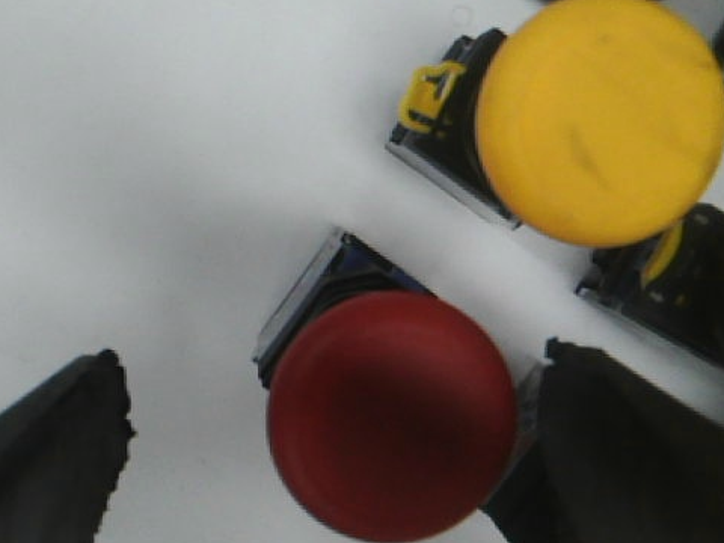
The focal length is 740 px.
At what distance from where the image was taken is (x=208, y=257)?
0.590ft

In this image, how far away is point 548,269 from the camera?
0.631ft

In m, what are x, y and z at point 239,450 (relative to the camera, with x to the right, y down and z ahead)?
(-0.031, 0.045, 0.187)

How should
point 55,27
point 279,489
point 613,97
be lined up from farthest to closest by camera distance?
1. point 279,489
2. point 55,27
3. point 613,97

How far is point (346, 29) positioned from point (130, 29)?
0.05 m

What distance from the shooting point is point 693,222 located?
153 millimetres

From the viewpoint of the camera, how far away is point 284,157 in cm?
17.9

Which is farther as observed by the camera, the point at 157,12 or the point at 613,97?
the point at 157,12

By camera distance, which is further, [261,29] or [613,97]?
[261,29]

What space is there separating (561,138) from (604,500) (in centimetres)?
5.1

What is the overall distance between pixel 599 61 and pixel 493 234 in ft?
0.27

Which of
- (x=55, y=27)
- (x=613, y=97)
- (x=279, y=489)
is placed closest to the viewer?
(x=613, y=97)

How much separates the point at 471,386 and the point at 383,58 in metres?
0.10

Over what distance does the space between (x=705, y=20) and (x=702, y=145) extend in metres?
0.10

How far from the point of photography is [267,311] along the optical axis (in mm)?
184

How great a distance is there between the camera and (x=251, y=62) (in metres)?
0.17

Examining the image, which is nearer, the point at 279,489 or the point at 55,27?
the point at 55,27

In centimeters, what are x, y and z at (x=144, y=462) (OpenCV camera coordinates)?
(-5.4, 4.7, 18.4)

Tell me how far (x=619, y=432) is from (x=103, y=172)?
0.13 m

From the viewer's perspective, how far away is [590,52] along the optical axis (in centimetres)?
10.9

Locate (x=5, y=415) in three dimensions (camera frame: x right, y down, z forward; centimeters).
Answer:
(-4.5, 1.8, 9.3)

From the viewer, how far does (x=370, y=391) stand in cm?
11.1

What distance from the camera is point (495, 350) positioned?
0.378ft
